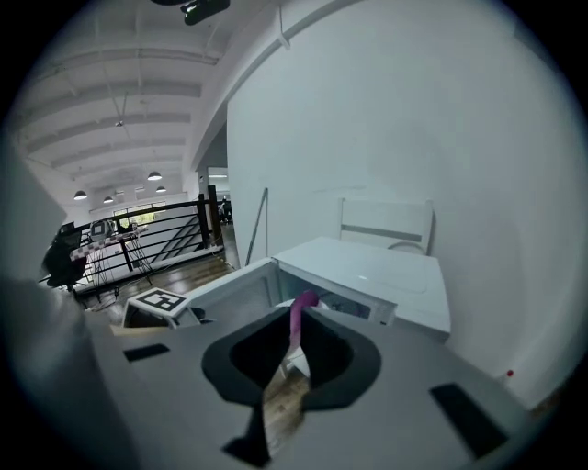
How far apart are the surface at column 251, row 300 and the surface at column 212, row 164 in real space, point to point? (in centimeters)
458.6 centimeters
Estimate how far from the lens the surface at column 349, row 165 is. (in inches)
20.3 inches
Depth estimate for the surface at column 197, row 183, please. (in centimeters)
331.5 centimeters
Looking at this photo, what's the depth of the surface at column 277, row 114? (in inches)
28.0 inches
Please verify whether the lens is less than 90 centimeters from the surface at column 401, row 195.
yes
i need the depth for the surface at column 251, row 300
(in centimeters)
36.9 centimeters
